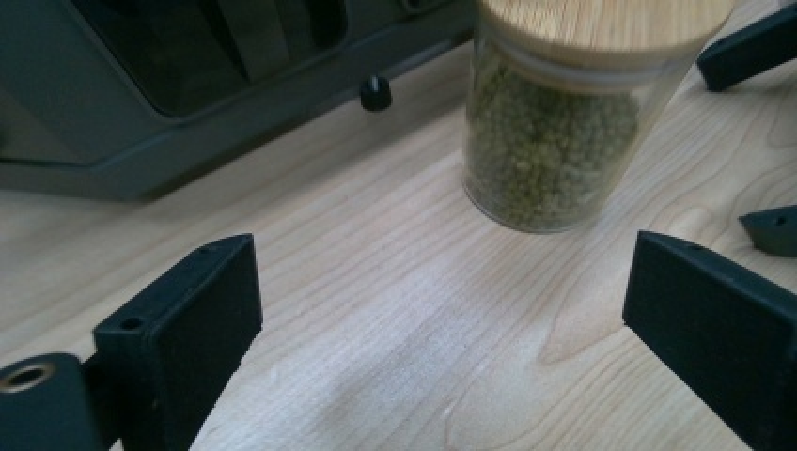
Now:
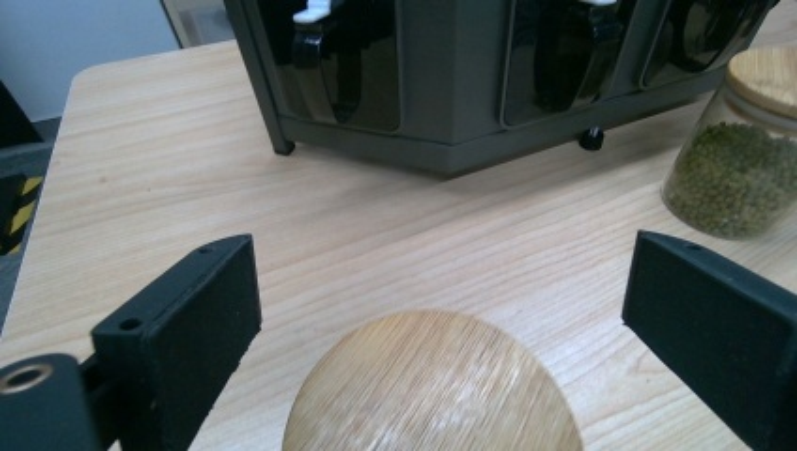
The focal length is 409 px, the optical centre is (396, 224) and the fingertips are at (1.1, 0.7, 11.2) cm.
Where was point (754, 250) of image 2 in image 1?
[575, 244]
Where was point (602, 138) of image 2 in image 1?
[388, 90]
